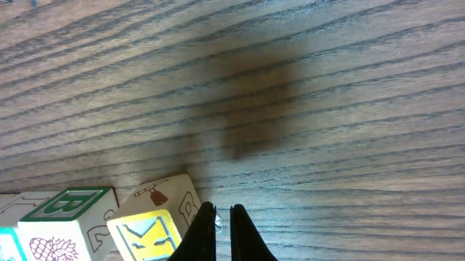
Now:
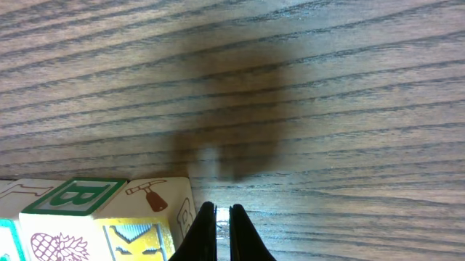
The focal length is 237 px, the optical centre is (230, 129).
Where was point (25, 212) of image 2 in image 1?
[23, 220]
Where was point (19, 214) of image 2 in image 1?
[18, 223]
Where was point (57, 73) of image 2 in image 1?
[43, 99]
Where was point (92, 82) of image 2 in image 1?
[73, 104]
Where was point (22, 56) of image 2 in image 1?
[13, 87]
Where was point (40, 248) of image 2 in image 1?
[37, 250]
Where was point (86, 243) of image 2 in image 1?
[74, 244]
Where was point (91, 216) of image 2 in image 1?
[76, 221]
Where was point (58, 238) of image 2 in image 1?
[51, 241]
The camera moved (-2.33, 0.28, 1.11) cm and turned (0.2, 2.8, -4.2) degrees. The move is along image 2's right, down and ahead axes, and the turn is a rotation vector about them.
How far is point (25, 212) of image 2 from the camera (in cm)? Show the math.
Same point in image 1: (23, 220)
Lens distortion: small
Without the rotation = (23, 220) rotated by (-0.2, -2.8, 4.2) degrees = (-5, 209)
Disparity in x = -5 - 25 = -30 px
Pixels from centre = -5 - 230 = -235 px
Depth = (focal length * move right - pixels from centre * move ahead) / disparity = (237 * (-2.33) - (-235) * 1.11) / (-30) = (-552.21 - (-260.85)) / (-30) = -291.36 / (-30) = 9.7 cm
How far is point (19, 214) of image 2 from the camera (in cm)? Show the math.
Same point in image 1: (18, 223)
Lens distortion: small
Without the rotation = (18, 223) rotated by (-0.2, -2.8, 4.2) degrees = (-11, 211)
Disparity in x = -11 - 19 = -30 px
Pixels from centre = -11 - 230 = -241 px
Depth = (focal length * move right - pixels from centre * move ahead) / disparity = (237 * (-2.33) - (-241) * 1.11) / (-30) = (-552.21 - (-267.51)) / (-30) = -284.7 / (-30) = 9.5 cm
